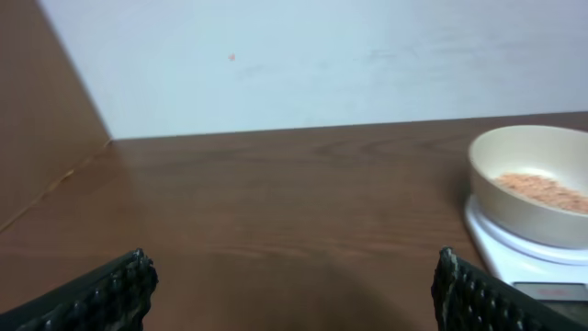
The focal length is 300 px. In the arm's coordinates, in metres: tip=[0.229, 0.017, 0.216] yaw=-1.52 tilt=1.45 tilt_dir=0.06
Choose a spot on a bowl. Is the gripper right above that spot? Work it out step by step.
Bowl: pixel (531, 150)
Going straight down, the gripper lands: below the picture
Offset right in the picture ~ 0.287 m
Offset up in the picture ~ 0.264 m
Picture right, in the arm's axes = (cos(yaw), sin(yaw)) = (cos(-1.52), sin(-1.52)) = (0.051, -0.999)
Picture up, in the arm's axes = (-sin(yaw), cos(yaw)) = (0.999, 0.051)
Move = offset right * picture right + offset up * picture up = 0.287 * (0.051, -0.999) + 0.264 * (0.999, 0.051) = (0.278, -0.273) m
Target = tip + move = (0.229, 0.017) + (0.278, -0.273) = (0.507, -0.256) m
Length of the move = sqrt(0.278**2 + (-0.273)**2) = 0.390 m
Lined up (within 0.02 m)? 0.390 >= 0.02, so no
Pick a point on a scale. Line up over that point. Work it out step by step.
Scale: pixel (544, 269)
Going straight down, the gripper lands: below the picture
Offset right in the picture ~ 0.229 m
Offset up in the picture ~ 0.129 m
Picture right, in the arm's axes = (cos(yaw), sin(yaw)) = (cos(-1.52), sin(-1.52)) = (0.051, -0.999)
Picture up, in the arm's axes = (-sin(yaw), cos(yaw)) = (0.999, 0.051)
Move = offset right * picture right + offset up * picture up = 0.229 * (0.051, -0.999) + 0.129 * (0.999, 0.051) = (0.141, -0.222) m
Target = tip + move = (0.229, 0.017) + (0.141, -0.222) = (0.370, -0.205) m
Length of the move = sqrt(0.141**2 + (-0.222)**2) = 0.263 m
Lined up before the move (within 0.02 m)? 0.263 >= 0.02, so no
